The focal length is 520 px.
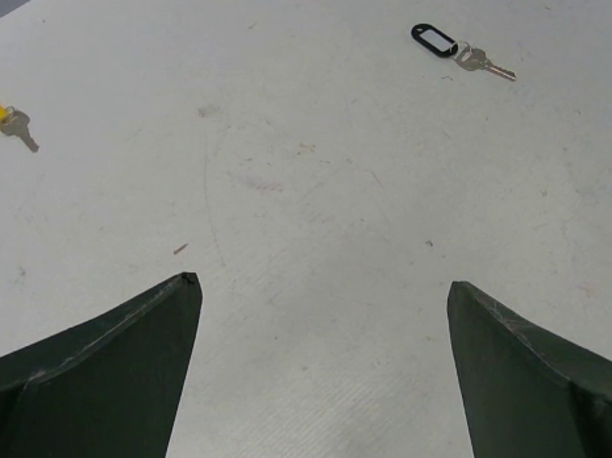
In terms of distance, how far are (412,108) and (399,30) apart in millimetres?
89

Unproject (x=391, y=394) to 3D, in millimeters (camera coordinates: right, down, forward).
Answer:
(55, 105, 326)

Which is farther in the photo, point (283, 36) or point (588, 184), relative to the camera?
point (283, 36)

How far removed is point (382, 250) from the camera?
0.371 m

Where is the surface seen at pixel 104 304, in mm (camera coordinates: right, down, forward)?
(-146, 55, 386)

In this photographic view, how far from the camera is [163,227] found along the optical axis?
408 mm

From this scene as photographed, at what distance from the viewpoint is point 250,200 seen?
0.406 meters

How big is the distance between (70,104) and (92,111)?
1.02 inches

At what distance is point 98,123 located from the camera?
465 millimetres

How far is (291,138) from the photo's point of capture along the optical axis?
1.397ft

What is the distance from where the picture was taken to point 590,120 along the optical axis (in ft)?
1.281

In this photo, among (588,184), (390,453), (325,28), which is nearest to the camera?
(390,453)

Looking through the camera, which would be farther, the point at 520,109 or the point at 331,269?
the point at 520,109

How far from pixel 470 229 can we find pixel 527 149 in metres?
0.084

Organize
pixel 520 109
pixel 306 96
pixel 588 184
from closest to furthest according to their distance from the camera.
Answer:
pixel 588 184 < pixel 520 109 < pixel 306 96

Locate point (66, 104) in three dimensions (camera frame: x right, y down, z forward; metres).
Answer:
(-0.217, -0.113, 0.481)

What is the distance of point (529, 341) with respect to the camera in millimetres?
94

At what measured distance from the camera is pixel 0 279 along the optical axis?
1.341ft

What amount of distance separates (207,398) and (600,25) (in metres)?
0.438

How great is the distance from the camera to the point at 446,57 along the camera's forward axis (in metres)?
0.439

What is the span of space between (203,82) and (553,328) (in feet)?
1.147

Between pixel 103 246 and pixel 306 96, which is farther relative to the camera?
pixel 306 96

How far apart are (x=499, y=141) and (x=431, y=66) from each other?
0.094 metres
